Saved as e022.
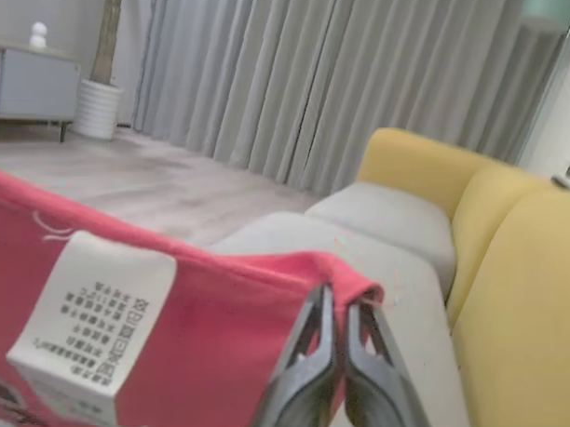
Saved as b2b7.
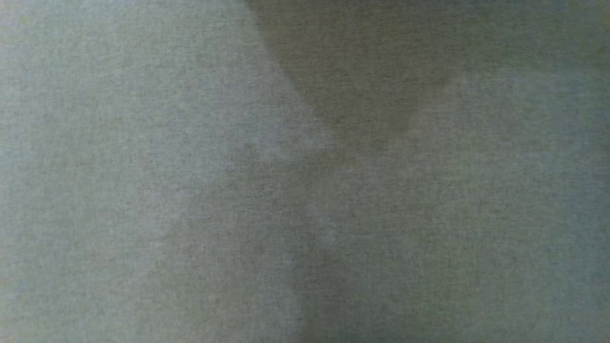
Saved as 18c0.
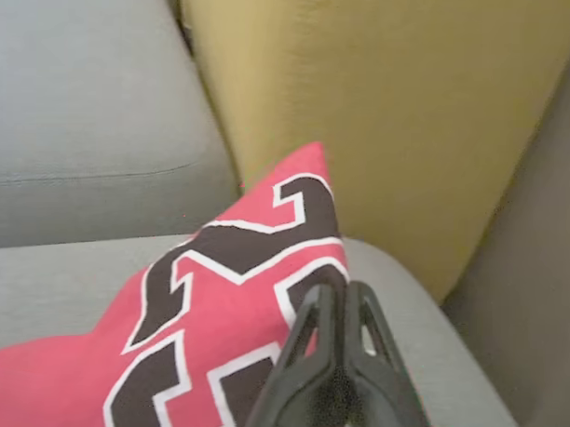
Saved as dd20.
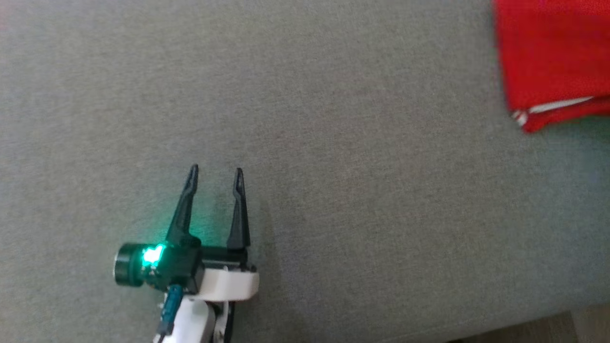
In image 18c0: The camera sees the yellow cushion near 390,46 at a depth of 1.3 ft.
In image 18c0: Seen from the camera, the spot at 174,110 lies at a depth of 1.9 ft.
